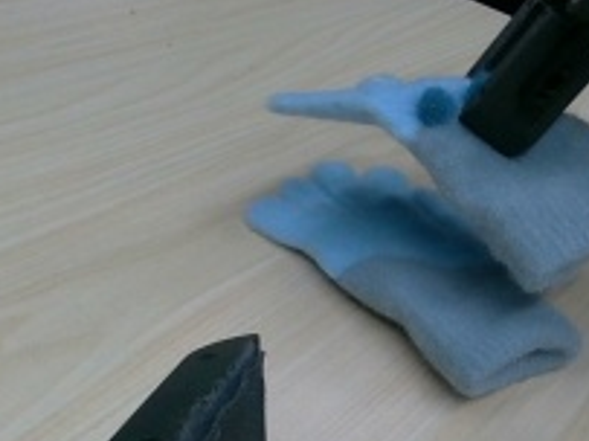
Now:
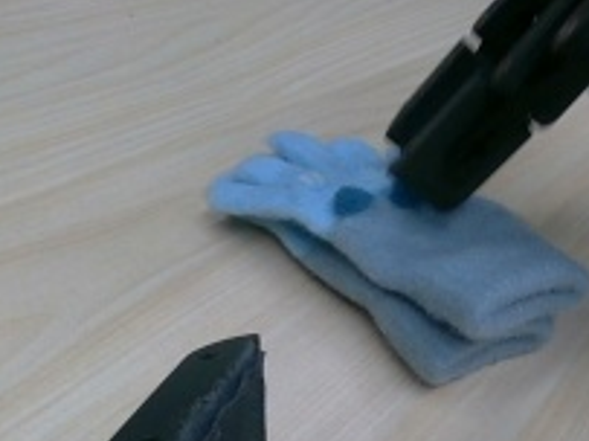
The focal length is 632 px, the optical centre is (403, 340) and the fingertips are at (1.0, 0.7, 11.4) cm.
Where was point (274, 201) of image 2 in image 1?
[311, 222]
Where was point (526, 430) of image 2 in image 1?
out of view
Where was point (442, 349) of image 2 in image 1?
[477, 359]
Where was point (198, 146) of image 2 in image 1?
[237, 171]
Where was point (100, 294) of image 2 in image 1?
[148, 314]
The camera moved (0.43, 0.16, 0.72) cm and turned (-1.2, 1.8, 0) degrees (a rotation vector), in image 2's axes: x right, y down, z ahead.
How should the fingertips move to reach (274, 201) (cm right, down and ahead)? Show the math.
In image 1: (311, 222)
Lens distortion: small, but the parallax is too slight for a reliable depth
Estimated depth: about 21.2 cm
Right of the camera = (x - centre x) * depth / focal length = (274 - 403) * 21.2 / 632 = -4.3 cm
Down from the camera = (y - centre y) * depth / focal length = (201 - 340) * 21.2 / 632 = -4.7 cm
From the fingertips = (right, down, depth) - fingertips = (-4.3, -4.7, 21.2) - (1.0, 0.7, 11.4) = (-5.3, -5.4, 9.8) cm
Is that point where the fingertips would close? no
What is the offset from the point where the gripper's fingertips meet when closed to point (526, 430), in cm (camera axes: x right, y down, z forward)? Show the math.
In image 1: out of view, so can't triangulate
Estimated depth: about 19.2 cm
Right of the camera = (x - centre x) * depth / focal length = (526 - 403) * 19.2 / 632 = 3.7 cm
Down from the camera = (y - centre y) * depth / focal length = (430 - 340) * 19.2 / 632 = 2.7 cm
From the fingertips = (right, down, depth) - fingertips = (3.7, 2.7, 19.2) - (1.0, 0.7, 11.4) = (2.7, 2.0, 7.8) cm
Is that point where the fingertips would close? no
